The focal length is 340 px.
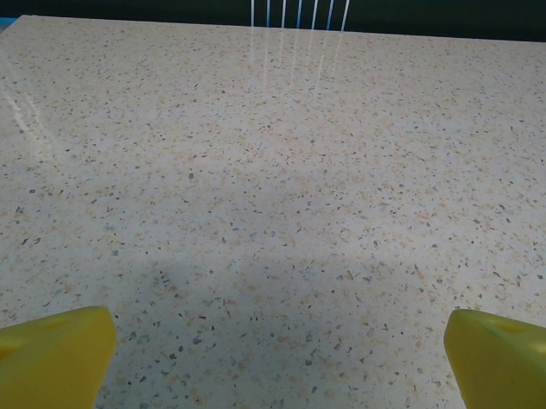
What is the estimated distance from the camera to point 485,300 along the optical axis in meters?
0.18

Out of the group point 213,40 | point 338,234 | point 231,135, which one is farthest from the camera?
point 213,40

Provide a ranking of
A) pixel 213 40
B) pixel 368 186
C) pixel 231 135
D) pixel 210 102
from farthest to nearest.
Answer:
pixel 213 40 → pixel 210 102 → pixel 231 135 → pixel 368 186

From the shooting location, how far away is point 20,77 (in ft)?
0.96

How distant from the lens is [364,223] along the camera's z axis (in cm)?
21.1

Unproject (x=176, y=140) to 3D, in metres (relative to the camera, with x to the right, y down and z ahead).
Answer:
(-0.072, -0.048, 0.251)

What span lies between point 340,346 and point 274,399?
0.129 ft

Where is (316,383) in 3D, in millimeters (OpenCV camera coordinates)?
(20, 80, 150)

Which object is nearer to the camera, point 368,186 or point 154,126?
point 368,186

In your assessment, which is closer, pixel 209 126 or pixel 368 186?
pixel 368 186

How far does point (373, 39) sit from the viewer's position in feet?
1.26

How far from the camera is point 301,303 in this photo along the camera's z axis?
0.17m

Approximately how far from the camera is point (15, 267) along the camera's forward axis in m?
0.18

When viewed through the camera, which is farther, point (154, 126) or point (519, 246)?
point (154, 126)

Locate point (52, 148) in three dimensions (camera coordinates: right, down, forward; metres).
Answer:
(-0.158, -0.040, 0.238)

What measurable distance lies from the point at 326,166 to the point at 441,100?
0.495 ft

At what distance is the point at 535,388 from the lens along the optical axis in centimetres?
6.3

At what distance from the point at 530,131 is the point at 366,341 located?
250mm

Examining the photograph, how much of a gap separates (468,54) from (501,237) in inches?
10.36

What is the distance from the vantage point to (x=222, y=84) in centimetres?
30.4

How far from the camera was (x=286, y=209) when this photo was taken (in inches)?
8.43

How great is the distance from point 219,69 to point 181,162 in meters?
0.13

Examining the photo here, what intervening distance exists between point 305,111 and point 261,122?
4.1 cm
